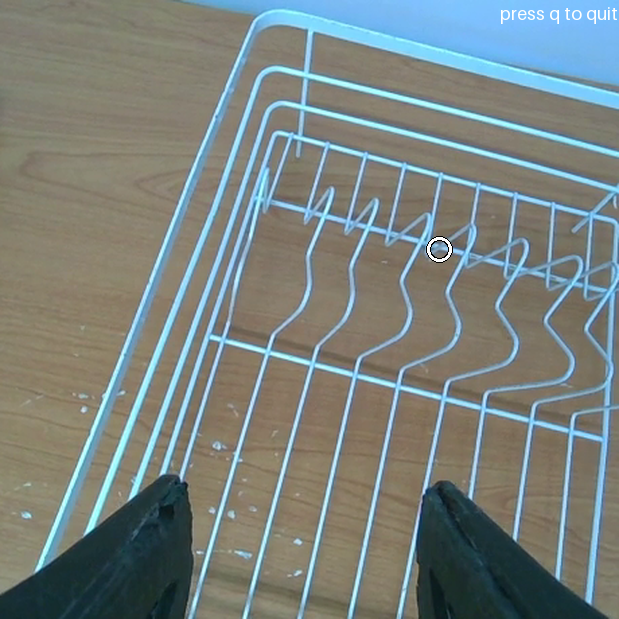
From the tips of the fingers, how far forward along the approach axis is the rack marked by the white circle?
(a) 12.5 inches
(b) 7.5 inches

a

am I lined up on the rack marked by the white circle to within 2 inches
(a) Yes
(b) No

b

